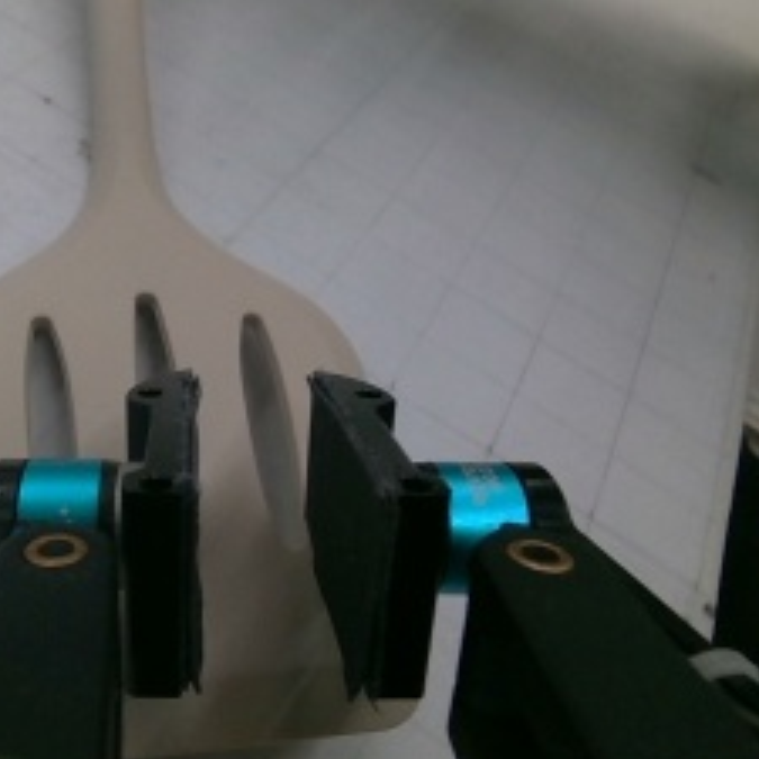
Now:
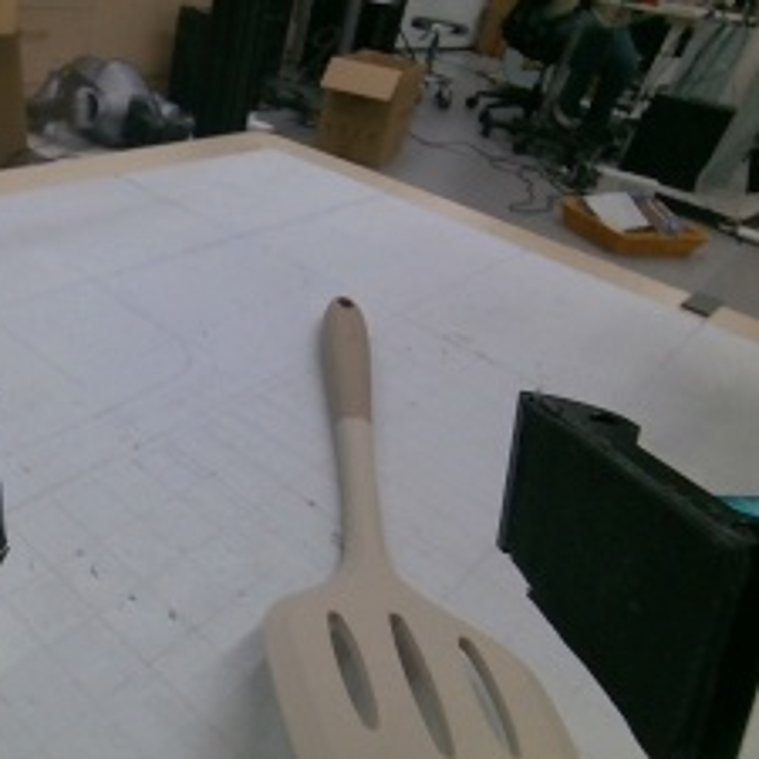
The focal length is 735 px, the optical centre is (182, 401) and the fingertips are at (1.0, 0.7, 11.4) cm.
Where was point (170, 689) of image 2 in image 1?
out of view
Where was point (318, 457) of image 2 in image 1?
[63, 32]
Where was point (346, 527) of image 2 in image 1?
[96, 139]
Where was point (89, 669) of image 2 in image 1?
out of view
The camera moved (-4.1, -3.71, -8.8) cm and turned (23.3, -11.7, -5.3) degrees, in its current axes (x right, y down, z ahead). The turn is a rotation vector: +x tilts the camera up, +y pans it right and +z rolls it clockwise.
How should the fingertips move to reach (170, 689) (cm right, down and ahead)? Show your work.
In image 1: out of view, so can't triangulate
Estimated depth ≈ 21.3 cm
Right of the camera = (x - centre x) × depth / focal length = (170 - 182) × 21.3 / 735 = -0.3 cm
Down from the camera = (y - centre y) × depth / focal length = (689 - 401) × 21.3 / 735 = 8.3 cm
Offset = (right, down, depth) - fingertips = (-0.3, 8.3, 21.3) - (1.0, 0.7, 11.4) = (-1.3, 7.6, 9.9) cm
Would closing now pinch that exact spot? no
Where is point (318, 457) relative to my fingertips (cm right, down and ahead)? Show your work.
In image 1: (63, 32)
Lens distortion: small
With the camera's turn undone = (63, 32) rotated by (-23.3, 11.7, 5.3) degrees = (238, 358)
Shift in y = 358 - 457 = -99 px
Pixels from centre = 358 - 401 = -43 px
Depth = (focal length × move down - pixels from centre × move ahead) / shift = (735 × (-3.71) - (-43) × (-8.8)) / (-99) = (-2726.85 - 378.4) / (-99) = -3105.25 / (-99) = 31.4 cm
Right of the camera = (x - centre x) × depth / focal length = (318 - 182) × 31.4 / 735 = 5.8 cm
Down from the camera = (y - centre y) × depth / focal length = (457 - 401) × 31.4 / 735 = 2.4 cm
Offset = (right, down, depth) - fingertips = (5.8, 2.4, 31.4) - (1.0, 0.7, 11.4) = (4.8, 1.7, 20.0) cm
Would closing now pinch that exact spot? no
